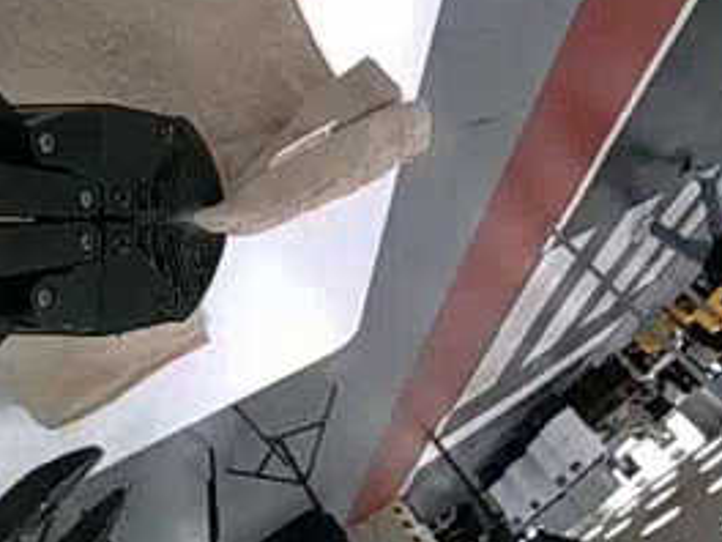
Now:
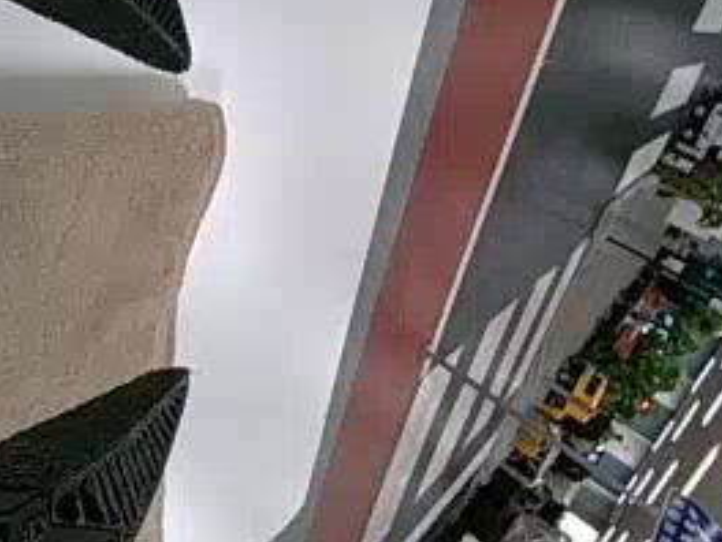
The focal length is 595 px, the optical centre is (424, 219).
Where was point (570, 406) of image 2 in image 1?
[700, 313]
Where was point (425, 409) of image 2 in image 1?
[544, 281]
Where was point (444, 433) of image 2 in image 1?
[561, 309]
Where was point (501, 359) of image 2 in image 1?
[635, 252]
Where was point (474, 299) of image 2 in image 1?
[614, 185]
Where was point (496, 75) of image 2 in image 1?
out of view
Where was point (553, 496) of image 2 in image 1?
[664, 394]
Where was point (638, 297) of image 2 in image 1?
out of view
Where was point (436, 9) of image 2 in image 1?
out of view
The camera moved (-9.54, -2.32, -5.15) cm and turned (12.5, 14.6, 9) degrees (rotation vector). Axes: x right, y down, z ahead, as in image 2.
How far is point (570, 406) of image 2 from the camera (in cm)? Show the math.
In image 1: (700, 313)
Lens distortion: small
Corrected for the turn = (700, 313) rotated by (-12.5, -14.6, -9) degrees = (562, 407)
Shift in x = 562 - 570 = -8 px, too small to triangulate
Depth by eye ≈ 892.3 cm
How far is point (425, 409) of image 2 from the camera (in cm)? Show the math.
In image 1: (544, 281)
Lens distortion: small
Corrected for the turn = (544, 281) rotated by (-12.5, -14.6, -9) degrees = (412, 406)
Shift in x = 412 - 425 = -13 px
Pixels from centre = 412 - 424 = -12 px
Depth = (focal length * move right - pixels from centre * move ahead) / shift = (595 * (-9.54) - (-12) * (-5.15)) / (-13) = (-5676.3 - 61.8) / (-13) = -5738.1 / (-13) = 441.4 cm
